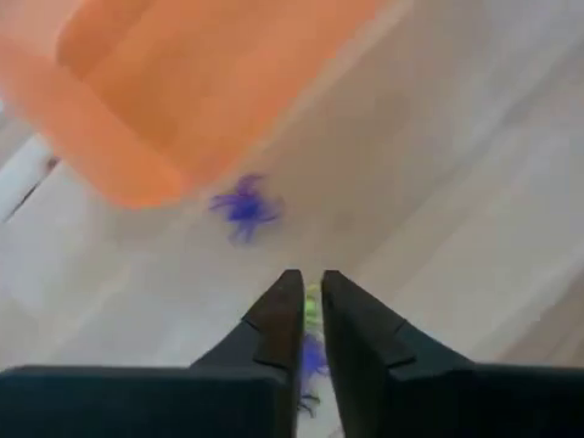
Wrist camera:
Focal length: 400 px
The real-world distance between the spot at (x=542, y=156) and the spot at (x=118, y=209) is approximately 19.0 cm.
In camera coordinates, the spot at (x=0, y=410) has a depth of 3.4 cm.
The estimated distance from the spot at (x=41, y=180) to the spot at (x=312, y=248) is 13.2 cm.
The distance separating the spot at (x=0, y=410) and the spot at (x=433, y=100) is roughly 17.9 cm.
